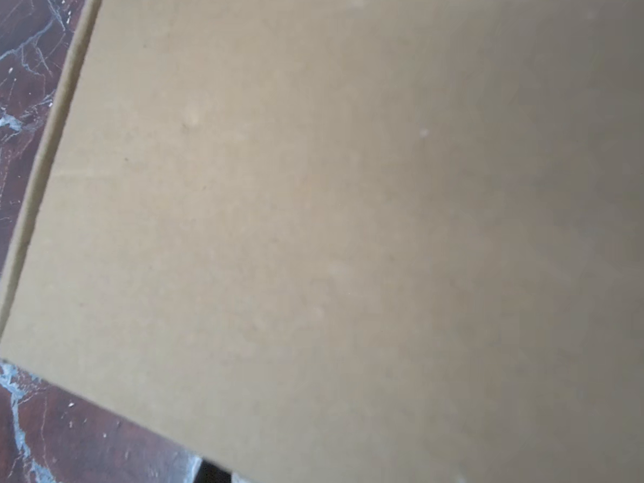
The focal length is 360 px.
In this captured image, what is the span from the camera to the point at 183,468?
0.386ft

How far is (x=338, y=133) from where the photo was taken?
74 millimetres

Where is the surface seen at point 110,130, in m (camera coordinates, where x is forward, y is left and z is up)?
(0.085, 0.054, 0.027)

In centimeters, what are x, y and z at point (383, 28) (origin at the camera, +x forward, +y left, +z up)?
(7.7, -1.1, 4.0)

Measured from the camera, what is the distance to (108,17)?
90mm

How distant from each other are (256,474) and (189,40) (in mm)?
90

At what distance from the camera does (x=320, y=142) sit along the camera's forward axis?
75mm

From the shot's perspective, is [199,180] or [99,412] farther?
[99,412]

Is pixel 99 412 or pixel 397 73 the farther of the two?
pixel 99 412

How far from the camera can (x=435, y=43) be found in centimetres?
7.5

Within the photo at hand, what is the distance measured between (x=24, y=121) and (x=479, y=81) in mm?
250

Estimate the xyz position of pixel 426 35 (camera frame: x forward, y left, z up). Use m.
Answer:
(0.075, -0.019, 0.037)

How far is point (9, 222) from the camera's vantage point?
0.18m

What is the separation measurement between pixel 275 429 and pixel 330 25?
0.248ft

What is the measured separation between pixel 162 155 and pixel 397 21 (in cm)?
5.6

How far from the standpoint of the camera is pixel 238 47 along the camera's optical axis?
0.269 ft

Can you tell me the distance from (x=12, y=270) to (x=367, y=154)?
92 millimetres

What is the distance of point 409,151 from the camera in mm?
72

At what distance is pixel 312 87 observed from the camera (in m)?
0.08
